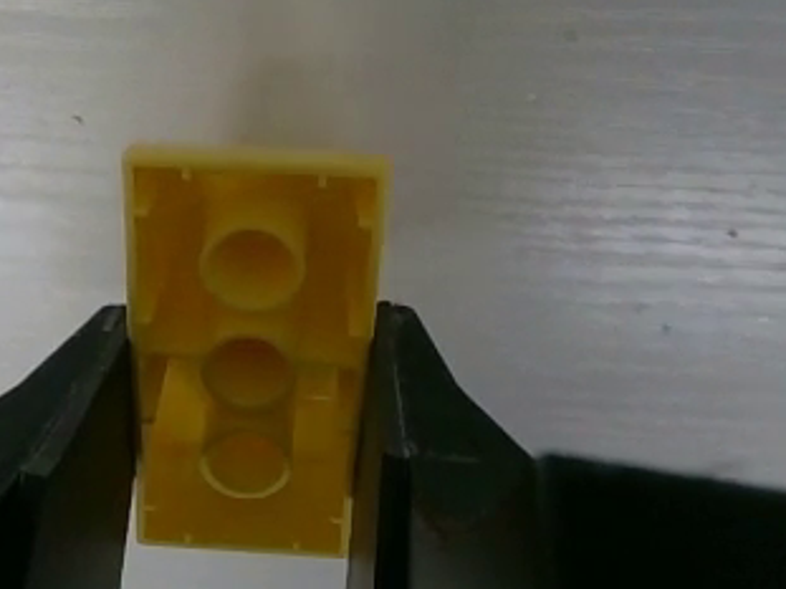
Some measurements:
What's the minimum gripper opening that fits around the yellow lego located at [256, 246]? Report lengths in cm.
3.1 cm

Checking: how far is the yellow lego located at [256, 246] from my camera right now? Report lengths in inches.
5.0 in

